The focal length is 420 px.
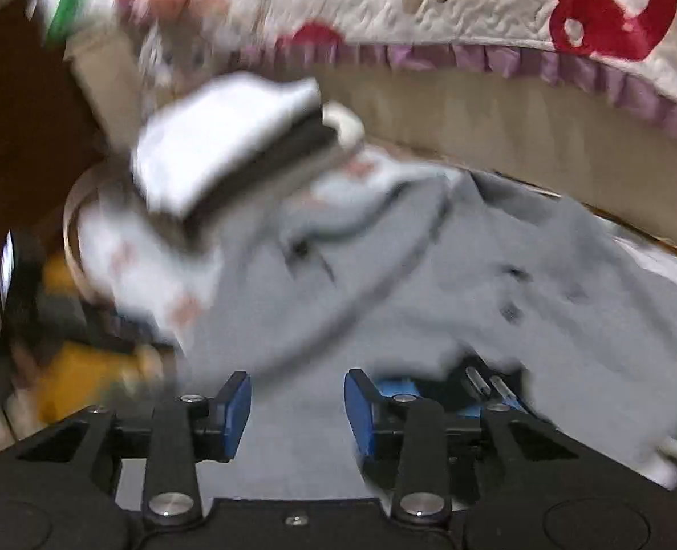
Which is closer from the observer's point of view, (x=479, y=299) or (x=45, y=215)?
(x=479, y=299)

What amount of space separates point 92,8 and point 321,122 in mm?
668

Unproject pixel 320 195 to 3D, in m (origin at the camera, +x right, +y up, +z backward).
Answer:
(-0.028, 0.131, -0.691)

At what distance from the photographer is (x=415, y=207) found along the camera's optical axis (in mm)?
595

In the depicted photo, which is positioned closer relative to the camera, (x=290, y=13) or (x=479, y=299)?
(x=479, y=299)

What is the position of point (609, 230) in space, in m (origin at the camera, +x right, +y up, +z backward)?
(0.402, 0.065, -0.525)

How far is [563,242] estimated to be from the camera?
0.509 metres

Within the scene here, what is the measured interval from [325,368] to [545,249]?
12.94 inches

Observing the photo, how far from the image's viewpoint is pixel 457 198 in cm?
58.6

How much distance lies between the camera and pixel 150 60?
2.528 ft

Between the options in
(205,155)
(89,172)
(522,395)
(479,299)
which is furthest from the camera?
(89,172)

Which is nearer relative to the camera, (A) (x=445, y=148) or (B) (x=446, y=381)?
(B) (x=446, y=381)

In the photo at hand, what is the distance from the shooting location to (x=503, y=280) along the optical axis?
19.41 inches

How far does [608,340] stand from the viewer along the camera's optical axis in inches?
15.94

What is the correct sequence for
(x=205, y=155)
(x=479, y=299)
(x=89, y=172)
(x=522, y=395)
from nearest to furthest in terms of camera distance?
(x=522, y=395) < (x=479, y=299) < (x=205, y=155) < (x=89, y=172)

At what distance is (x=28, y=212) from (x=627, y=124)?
1042 mm

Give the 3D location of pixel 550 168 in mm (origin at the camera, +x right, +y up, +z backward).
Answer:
(332, 162, -580)

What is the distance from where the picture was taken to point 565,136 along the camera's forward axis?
20.71 inches

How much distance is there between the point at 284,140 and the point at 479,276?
392 millimetres

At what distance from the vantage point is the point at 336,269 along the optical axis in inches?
21.59

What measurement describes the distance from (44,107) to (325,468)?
0.795m

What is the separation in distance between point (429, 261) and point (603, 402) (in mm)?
280

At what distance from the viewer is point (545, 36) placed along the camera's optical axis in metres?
0.439
